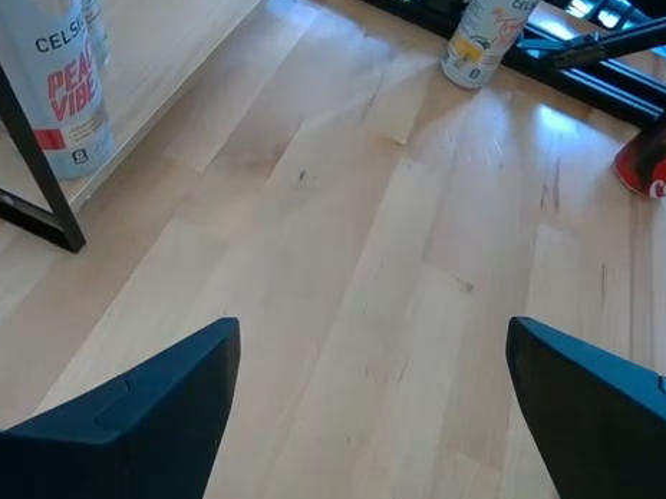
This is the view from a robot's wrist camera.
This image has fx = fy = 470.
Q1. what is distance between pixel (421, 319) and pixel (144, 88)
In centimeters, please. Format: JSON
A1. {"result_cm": 26.7}

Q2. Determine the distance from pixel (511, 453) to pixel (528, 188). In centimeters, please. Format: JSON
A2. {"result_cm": 24.8}

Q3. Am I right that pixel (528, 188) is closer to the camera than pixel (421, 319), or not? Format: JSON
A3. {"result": false}

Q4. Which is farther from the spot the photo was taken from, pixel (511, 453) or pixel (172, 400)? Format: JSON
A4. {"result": "pixel (511, 453)"}

